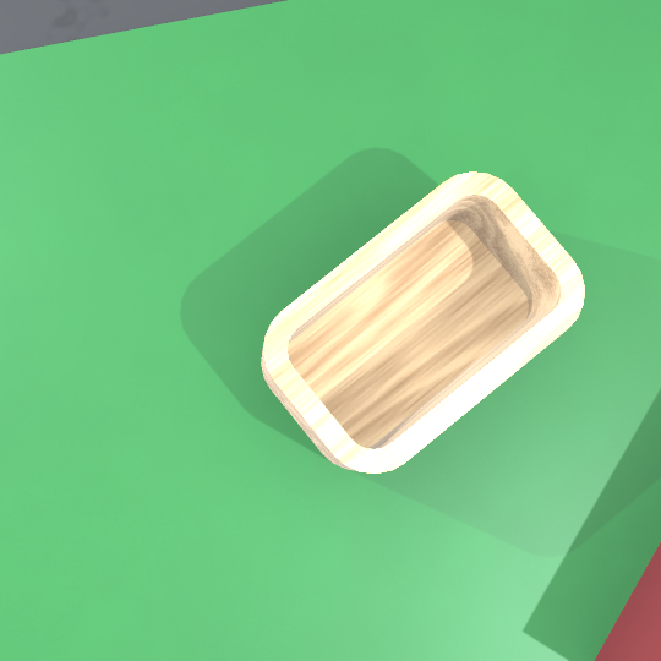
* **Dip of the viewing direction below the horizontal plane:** 81 deg
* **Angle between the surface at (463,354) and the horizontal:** 0 deg
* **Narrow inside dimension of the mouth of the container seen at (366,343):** 4.2 cm
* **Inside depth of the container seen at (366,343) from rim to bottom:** 3.2 cm
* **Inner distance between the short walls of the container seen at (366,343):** 7.7 cm
